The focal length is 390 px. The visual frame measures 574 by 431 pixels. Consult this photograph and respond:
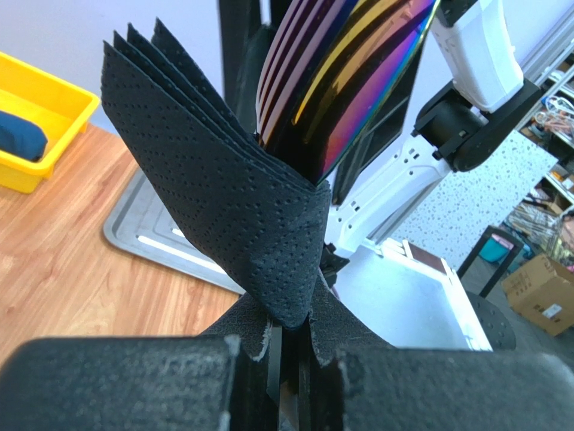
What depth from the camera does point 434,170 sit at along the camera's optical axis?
1.654 feet

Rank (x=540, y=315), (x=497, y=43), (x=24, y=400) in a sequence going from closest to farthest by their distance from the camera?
(x=24, y=400)
(x=497, y=43)
(x=540, y=315)

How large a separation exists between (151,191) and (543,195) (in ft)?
15.119

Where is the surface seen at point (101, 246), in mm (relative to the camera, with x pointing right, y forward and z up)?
(-260, 546, -44)

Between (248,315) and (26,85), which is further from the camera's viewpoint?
(26,85)

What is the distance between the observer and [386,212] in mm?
541

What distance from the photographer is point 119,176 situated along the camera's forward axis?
0.667 meters

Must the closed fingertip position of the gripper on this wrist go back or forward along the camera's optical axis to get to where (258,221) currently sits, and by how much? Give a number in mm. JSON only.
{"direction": "back", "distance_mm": 66}

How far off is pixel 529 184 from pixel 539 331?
144.4cm

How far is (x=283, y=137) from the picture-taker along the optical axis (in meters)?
0.088

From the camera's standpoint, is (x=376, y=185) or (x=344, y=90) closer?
(x=344, y=90)

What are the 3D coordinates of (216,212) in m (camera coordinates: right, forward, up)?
(-0.015, 0.085, 0.001)

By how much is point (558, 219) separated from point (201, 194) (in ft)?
15.270

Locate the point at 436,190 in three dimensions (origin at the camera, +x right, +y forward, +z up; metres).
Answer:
(0.986, 2.536, 0.167)

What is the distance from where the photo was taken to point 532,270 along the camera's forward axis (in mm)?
3240

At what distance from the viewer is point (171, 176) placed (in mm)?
86

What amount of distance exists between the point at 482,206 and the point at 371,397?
2.856 metres

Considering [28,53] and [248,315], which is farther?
[28,53]

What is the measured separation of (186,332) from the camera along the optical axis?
51.7 cm

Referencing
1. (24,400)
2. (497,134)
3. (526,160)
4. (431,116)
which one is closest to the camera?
(24,400)

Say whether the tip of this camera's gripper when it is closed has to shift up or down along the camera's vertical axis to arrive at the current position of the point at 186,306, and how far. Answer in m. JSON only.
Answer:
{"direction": "down", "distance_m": 0.107}

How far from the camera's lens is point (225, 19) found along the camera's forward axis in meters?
0.210

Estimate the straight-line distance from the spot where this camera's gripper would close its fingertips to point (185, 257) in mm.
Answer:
487

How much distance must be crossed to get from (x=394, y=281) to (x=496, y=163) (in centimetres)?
195.3

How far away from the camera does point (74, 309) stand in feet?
1.511

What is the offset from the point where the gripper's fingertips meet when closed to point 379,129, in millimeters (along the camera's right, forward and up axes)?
(53, 81, 71)

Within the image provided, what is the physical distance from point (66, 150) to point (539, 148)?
262.3 cm
